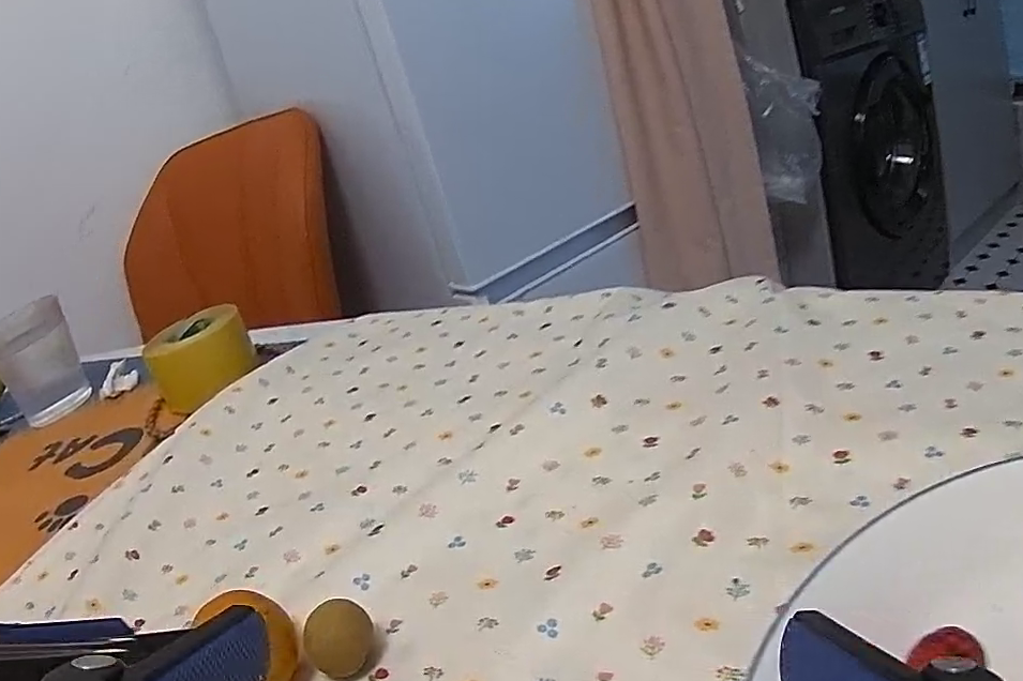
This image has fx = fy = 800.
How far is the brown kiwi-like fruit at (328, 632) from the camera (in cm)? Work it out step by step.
Real size ≈ 2.6 cm
Opposite edges: (305, 621), (371, 653)
Size in the image = sqrt((371 - 305)^2 + (653 - 621)^2) = 73 px
Depth = focal length * real size / size in the image = 800 * 2.6 / 73 = 28.5 cm
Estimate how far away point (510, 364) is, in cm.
45.5
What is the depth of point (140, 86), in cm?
116.8
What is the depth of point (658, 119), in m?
1.128
